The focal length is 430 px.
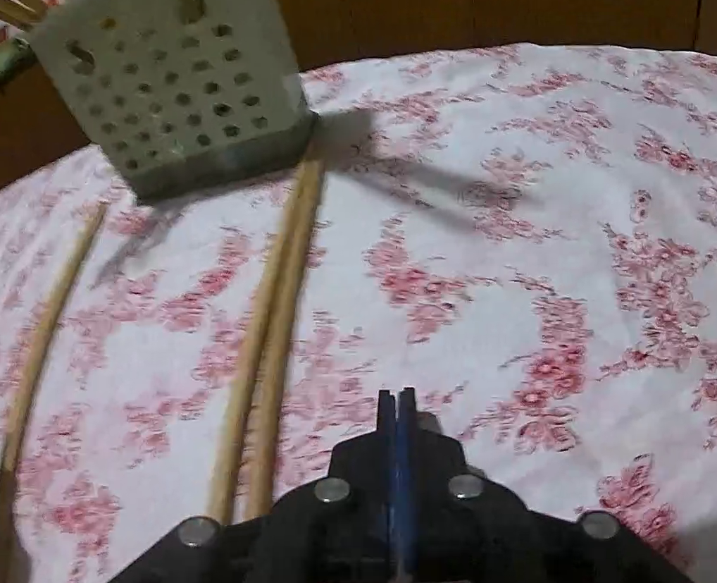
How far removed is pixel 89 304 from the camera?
21.5cm

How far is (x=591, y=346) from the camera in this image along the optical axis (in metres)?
0.134

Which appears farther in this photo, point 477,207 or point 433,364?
point 477,207

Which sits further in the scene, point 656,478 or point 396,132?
point 396,132

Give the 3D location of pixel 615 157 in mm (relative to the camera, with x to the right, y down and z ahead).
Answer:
(134, -72, 192)

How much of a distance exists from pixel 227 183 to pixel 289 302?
0.370ft

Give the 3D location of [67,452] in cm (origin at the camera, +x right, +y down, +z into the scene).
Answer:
(-13.6, 7.3, 15.7)

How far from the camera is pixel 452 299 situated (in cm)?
16.0

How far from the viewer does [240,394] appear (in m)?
0.154

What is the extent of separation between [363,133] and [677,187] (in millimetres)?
180

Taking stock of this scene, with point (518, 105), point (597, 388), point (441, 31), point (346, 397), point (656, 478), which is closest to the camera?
point (656, 478)

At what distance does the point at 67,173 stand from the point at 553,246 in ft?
1.403

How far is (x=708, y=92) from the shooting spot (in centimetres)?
21.8

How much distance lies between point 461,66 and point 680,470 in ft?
0.947

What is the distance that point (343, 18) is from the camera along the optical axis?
45.55 inches

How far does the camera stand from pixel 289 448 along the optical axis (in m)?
0.139

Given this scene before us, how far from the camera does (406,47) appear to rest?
1.228 metres

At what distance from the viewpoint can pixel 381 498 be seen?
0.081 m

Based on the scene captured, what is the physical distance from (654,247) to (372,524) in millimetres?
158

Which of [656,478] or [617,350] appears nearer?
[656,478]

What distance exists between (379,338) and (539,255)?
7.3 cm

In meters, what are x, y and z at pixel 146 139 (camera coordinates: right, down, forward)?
(-0.127, -0.089, 0.224)

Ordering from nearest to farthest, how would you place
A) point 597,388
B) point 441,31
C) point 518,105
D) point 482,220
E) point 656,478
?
1. point 656,478
2. point 597,388
3. point 482,220
4. point 518,105
5. point 441,31
